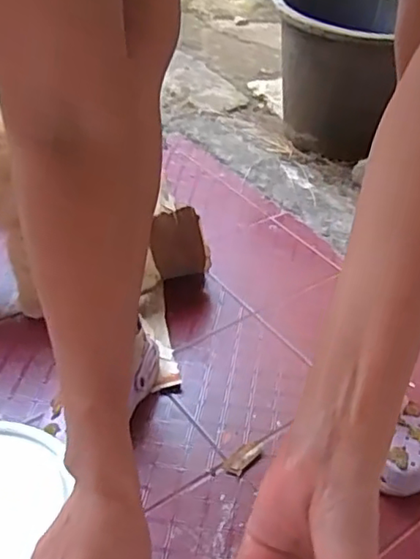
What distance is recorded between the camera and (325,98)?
1.180m

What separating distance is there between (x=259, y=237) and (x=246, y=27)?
1287mm

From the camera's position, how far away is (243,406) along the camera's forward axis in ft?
2.511

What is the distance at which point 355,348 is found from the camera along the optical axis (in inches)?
11.62

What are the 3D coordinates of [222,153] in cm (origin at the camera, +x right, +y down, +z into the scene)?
(3.3, -26.6, 134.3)

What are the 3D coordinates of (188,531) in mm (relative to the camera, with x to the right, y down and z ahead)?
(-25, 289, 618)

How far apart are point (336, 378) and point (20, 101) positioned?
0.220 metres

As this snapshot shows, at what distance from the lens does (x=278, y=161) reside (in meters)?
1.309

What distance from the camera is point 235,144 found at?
1.383 metres

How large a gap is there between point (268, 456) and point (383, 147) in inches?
18.54

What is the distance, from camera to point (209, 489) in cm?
66.2

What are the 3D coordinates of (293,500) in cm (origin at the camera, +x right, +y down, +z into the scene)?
(4.3, 11.3, 27.4)

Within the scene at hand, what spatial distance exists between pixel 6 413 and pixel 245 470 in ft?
1.064

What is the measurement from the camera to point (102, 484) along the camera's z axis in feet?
1.145

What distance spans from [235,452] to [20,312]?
1.340 feet

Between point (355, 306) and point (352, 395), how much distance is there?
0.162 feet

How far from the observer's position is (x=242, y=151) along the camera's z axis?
1.374 meters

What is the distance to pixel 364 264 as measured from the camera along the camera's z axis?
31.1 centimetres
